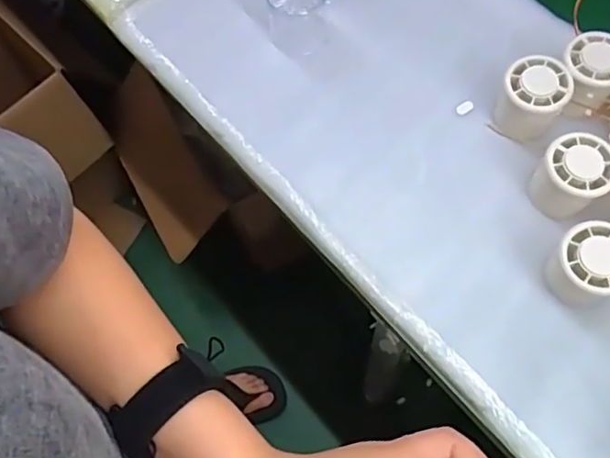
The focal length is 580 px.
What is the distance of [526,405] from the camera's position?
44.9 cm

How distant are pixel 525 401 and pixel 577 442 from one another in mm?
46

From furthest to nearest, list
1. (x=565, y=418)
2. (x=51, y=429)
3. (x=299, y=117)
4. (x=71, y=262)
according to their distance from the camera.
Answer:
(x=299, y=117)
(x=565, y=418)
(x=71, y=262)
(x=51, y=429)

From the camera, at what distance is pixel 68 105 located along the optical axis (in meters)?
1.081

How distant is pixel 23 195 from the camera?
24.4cm

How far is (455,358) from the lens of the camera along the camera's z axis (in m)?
0.464

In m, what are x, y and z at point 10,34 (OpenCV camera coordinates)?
(-0.563, -0.373, 1.117)

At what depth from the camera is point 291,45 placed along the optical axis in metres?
0.576

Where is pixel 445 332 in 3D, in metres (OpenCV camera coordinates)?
(0.115, 0.084, 0.472)

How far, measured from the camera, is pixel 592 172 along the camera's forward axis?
456 mm

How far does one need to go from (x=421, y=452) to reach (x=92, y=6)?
1.958 feet

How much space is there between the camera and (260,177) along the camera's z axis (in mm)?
548

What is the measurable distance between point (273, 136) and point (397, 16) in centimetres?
18.1

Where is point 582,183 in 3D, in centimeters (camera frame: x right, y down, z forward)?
(22.0, -3.6, 45.6)

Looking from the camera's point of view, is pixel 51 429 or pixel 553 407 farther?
pixel 553 407

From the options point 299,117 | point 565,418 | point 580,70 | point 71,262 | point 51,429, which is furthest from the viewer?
point 299,117

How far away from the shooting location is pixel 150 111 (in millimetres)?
1066

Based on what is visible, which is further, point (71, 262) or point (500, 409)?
point (500, 409)

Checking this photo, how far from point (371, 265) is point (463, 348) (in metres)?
0.103

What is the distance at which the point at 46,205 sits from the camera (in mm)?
267

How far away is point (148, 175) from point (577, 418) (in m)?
0.862

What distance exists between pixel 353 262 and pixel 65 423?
1.106ft

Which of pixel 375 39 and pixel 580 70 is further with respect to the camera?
pixel 375 39
